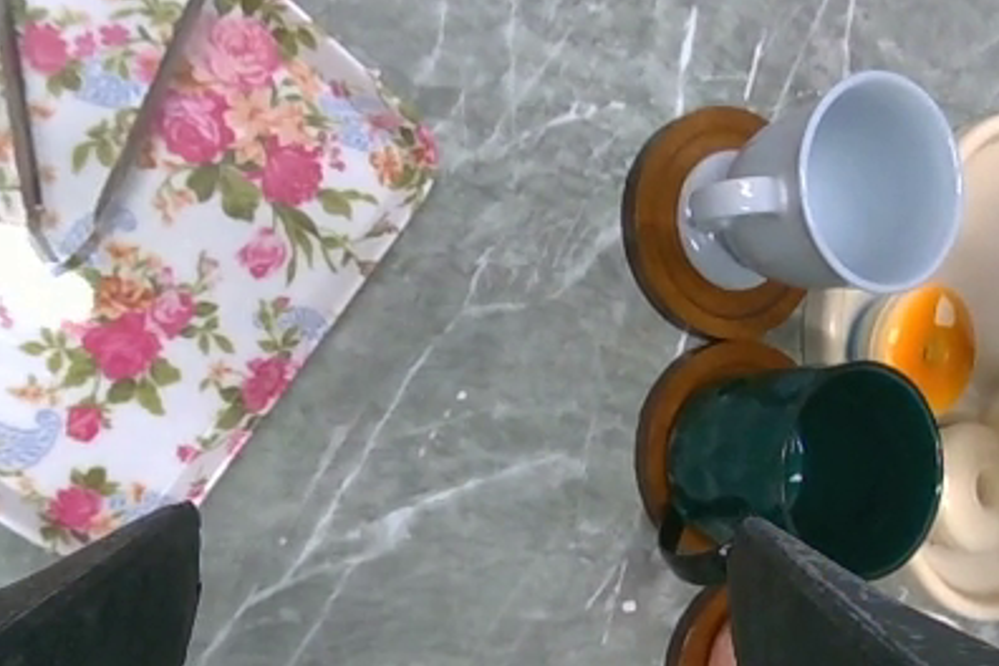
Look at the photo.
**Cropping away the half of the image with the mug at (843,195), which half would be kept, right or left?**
left

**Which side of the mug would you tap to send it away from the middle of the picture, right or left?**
left

